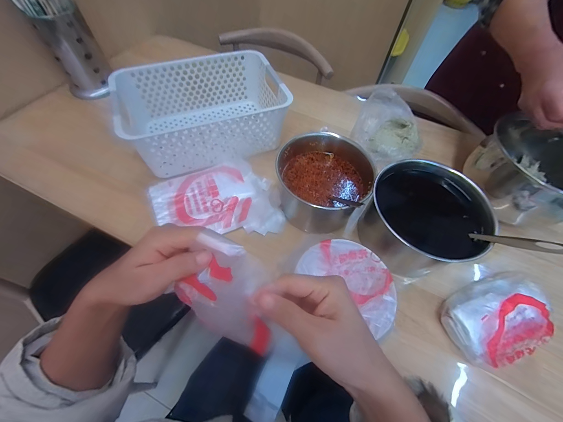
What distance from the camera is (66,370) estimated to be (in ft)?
0.78

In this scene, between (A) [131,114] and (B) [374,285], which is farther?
(A) [131,114]

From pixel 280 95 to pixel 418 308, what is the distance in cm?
44.7

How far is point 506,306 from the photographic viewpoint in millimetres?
347

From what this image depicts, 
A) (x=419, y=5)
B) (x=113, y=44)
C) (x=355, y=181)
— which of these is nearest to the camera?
(x=355, y=181)

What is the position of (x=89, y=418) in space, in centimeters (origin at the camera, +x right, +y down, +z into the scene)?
(-18.8, 20.3, 23.9)

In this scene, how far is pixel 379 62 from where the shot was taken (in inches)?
44.42

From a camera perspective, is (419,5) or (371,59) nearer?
(371,59)

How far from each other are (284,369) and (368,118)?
569mm

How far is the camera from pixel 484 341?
33.1 cm

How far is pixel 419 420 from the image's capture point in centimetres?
19.6

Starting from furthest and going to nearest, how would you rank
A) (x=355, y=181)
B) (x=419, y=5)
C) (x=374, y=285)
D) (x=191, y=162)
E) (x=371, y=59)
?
(x=419, y=5)
(x=371, y=59)
(x=191, y=162)
(x=355, y=181)
(x=374, y=285)

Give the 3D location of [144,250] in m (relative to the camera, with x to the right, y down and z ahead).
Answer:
(-0.114, 0.033, 0.204)

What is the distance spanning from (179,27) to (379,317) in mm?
1038

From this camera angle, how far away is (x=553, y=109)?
36.7 centimetres

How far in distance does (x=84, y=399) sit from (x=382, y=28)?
1440mm

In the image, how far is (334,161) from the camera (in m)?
0.45

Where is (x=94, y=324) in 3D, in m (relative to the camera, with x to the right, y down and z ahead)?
(-0.177, 0.107, 0.231)

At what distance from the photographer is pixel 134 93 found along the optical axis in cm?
49.3

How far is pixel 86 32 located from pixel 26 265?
617 millimetres

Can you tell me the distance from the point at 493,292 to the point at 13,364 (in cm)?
58.0

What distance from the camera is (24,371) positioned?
0.742ft
